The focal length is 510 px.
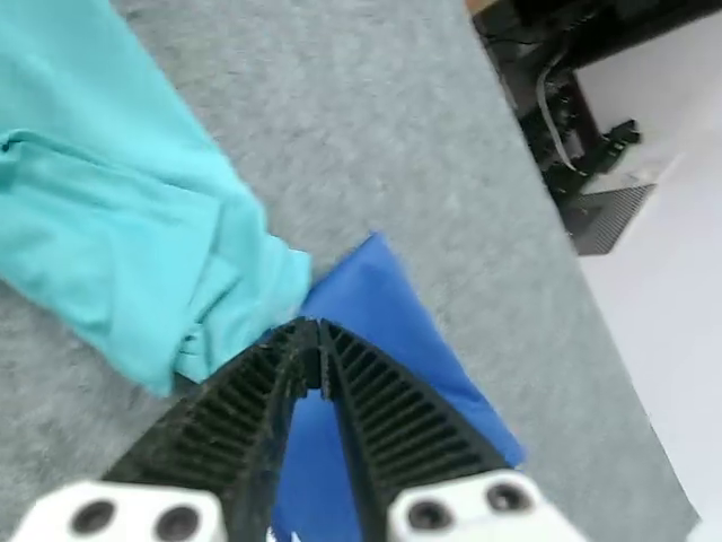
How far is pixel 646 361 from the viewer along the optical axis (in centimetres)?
77.1

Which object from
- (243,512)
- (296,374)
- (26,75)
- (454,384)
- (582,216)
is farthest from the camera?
(582,216)

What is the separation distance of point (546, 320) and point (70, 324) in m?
0.36

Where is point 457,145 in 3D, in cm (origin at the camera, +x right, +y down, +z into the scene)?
(8.0, -9.3, 39.9)

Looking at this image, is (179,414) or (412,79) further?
(412,79)

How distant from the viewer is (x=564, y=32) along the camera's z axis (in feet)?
4.57

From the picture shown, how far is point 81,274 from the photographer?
0.24 metres

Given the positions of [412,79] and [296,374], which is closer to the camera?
[296,374]

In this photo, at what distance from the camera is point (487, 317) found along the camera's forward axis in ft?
1.32

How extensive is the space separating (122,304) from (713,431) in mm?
694

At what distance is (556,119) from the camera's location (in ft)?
4.71

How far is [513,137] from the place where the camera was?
17.10 inches

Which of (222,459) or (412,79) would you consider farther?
(412,79)

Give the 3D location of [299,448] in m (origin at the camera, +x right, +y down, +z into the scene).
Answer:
(-0.030, 0.102, 0.284)

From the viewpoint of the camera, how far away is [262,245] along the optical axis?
27.7cm

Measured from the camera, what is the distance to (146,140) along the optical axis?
0.881ft

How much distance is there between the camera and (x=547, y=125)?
55.49 inches

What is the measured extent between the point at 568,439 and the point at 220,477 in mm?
429

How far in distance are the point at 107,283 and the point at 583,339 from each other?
1.294ft

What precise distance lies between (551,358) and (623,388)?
108mm

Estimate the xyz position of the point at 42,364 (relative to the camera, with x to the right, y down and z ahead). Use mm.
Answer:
(-149, 48, 245)

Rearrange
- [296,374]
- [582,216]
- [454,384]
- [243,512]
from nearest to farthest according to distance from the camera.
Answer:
[243,512] < [296,374] < [454,384] < [582,216]

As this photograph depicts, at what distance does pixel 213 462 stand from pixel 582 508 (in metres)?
0.46
